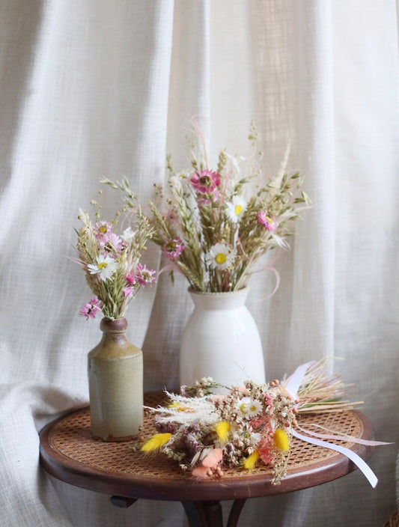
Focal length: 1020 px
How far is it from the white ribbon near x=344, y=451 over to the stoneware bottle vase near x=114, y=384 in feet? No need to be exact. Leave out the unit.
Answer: 1
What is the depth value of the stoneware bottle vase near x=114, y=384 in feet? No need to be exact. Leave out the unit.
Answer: 5
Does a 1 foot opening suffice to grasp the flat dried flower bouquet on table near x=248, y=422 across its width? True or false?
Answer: true
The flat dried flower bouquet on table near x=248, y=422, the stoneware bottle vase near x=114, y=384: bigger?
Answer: flat dried flower bouquet on table
